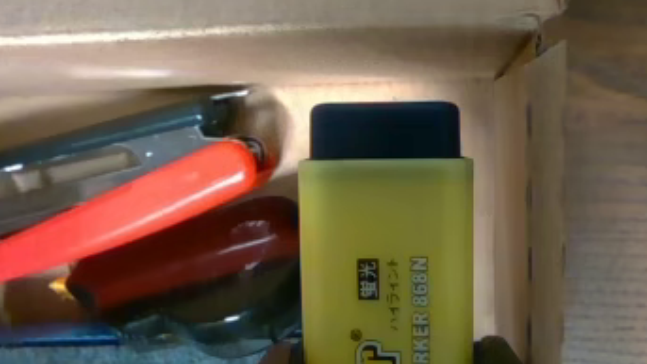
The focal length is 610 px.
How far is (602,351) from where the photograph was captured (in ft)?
0.599

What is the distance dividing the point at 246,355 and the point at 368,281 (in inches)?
4.01

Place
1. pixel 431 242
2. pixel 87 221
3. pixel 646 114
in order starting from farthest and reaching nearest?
pixel 87 221 → pixel 646 114 → pixel 431 242

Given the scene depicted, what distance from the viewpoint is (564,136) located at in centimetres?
17.8

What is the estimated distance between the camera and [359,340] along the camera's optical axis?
0.082m

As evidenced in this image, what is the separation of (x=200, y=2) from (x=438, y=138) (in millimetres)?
44

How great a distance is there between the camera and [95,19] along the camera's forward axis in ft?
0.335

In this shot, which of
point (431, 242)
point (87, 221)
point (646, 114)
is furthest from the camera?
point (87, 221)

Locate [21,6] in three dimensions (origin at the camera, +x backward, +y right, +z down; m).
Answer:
(-0.107, -0.049, -0.029)

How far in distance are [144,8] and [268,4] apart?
0.021 metres

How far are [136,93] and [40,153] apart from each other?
3.5 cm

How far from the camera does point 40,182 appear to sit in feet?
0.667

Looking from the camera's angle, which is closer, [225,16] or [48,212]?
[225,16]

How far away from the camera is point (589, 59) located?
17.4 centimetres

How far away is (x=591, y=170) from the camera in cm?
17.7

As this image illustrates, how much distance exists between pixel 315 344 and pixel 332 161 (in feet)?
0.081

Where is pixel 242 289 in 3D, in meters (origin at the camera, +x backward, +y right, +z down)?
(-0.173, -0.021, 0.029)

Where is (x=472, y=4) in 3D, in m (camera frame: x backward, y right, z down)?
(-0.087, 0.022, -0.026)

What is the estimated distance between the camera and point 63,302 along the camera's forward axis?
211mm

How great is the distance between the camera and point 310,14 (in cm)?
9.3

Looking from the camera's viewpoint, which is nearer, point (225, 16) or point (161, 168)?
point (225, 16)

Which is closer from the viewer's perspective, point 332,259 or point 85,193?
point 332,259
